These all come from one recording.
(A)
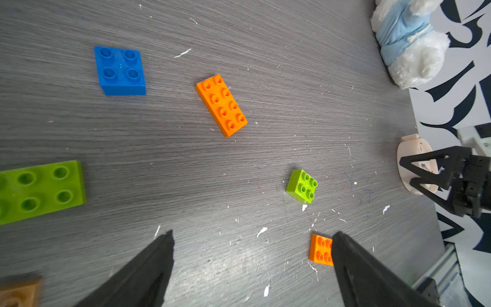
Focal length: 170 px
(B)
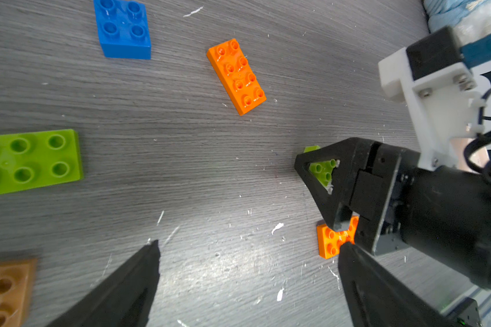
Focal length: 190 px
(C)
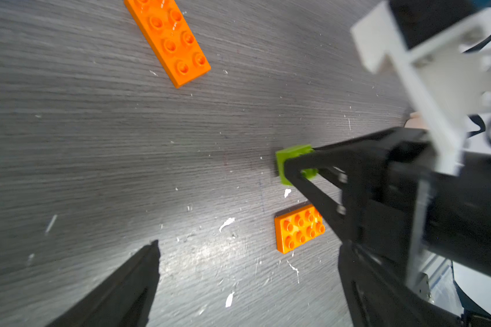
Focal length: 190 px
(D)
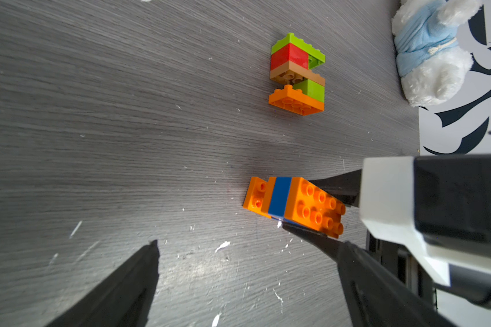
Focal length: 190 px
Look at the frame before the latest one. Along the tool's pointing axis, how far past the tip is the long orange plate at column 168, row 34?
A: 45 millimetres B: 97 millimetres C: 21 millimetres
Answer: B
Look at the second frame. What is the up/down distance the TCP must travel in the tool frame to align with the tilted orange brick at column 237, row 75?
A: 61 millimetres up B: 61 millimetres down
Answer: A
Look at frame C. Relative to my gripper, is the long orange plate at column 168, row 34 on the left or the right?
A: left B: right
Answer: A
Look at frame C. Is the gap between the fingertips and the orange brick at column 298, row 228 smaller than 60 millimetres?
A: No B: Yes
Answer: A
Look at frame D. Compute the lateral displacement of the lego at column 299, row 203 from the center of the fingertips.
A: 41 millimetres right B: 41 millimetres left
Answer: A
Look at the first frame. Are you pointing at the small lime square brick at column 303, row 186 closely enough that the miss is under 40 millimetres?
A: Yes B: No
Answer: B
